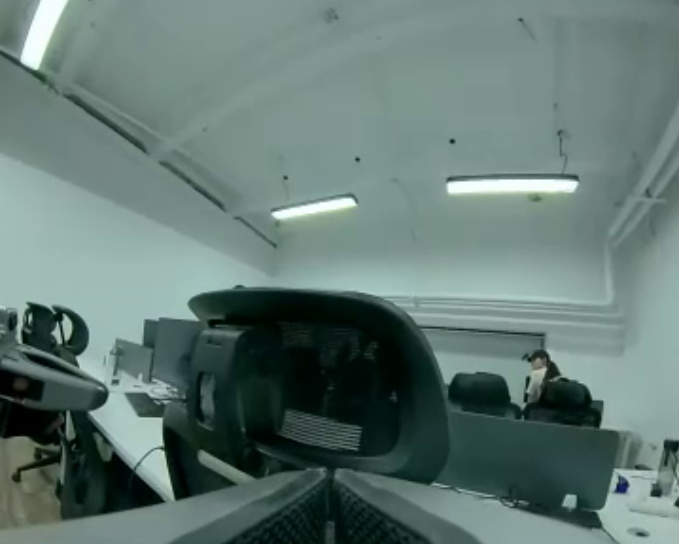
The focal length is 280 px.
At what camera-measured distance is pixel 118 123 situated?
2.978 meters

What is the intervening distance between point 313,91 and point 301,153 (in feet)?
3.064

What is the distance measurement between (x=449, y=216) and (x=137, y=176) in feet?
13.836

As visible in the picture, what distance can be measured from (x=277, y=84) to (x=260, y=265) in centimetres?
320.1

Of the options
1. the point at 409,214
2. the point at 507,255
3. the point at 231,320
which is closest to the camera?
the point at 231,320

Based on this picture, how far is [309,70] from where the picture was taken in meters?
2.302

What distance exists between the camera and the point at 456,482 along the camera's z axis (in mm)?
696

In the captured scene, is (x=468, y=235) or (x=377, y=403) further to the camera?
(x=468, y=235)

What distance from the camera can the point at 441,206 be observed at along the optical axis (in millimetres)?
3947

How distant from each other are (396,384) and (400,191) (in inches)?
151.65

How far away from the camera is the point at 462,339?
11.670ft

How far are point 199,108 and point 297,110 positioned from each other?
1.103 meters

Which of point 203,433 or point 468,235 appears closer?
point 203,433

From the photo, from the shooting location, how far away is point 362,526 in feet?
0.234

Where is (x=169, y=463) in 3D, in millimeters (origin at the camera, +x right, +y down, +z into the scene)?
(-283, 307, 356)

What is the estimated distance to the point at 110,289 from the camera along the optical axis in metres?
2.820

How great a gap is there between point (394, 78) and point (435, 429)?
2903mm

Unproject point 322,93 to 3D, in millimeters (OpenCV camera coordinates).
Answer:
(-152, -1756, 2652)

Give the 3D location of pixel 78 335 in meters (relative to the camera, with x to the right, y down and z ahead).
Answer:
(-0.884, 0.177, 0.738)

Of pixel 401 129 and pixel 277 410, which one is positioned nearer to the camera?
pixel 277 410

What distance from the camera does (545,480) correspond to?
1.903 ft

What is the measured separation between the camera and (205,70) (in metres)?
2.417

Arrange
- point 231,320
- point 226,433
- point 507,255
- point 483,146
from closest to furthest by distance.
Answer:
point 226,433
point 231,320
point 483,146
point 507,255
